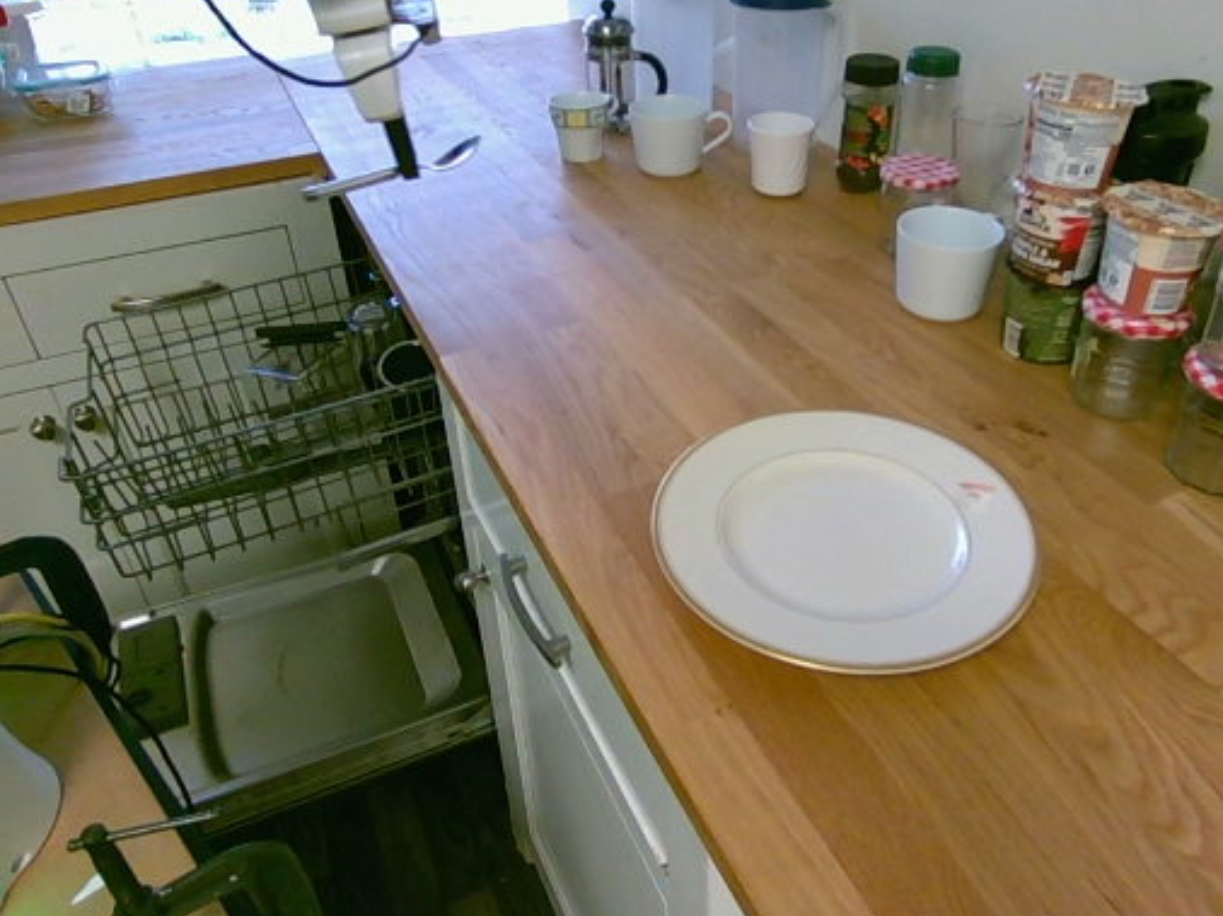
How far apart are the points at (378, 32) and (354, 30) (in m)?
0.02
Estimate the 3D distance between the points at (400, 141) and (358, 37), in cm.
14.8
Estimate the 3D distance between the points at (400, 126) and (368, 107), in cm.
10.1
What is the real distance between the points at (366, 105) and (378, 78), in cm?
2.7
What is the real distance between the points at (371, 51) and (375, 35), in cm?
1.6
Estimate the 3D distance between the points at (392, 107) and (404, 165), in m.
0.13
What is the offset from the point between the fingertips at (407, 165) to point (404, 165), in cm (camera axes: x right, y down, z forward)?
0.1, 0.2, -1.1
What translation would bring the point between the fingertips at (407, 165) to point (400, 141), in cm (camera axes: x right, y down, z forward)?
0.3, -1.8, -3.3
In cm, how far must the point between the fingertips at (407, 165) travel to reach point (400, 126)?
5.5
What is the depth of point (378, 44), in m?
0.83
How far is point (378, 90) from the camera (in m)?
0.85
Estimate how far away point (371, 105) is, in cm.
85.1
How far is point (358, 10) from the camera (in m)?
0.82
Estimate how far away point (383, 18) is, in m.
0.82
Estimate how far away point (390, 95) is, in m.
0.85
